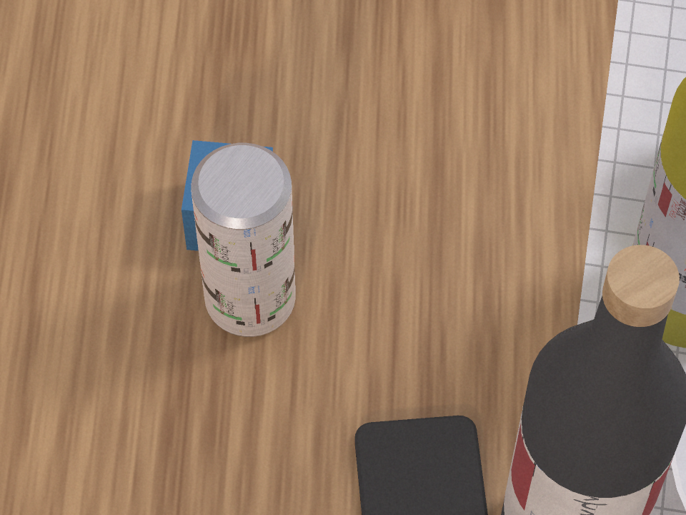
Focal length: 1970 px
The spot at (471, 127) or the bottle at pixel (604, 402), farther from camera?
The spot at (471, 127)
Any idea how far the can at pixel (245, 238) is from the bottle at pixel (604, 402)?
About 24.1 centimeters
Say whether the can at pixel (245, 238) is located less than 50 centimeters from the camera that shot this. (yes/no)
No
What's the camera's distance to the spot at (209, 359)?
About 113.3 centimeters
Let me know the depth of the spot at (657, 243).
About 106.7 centimeters
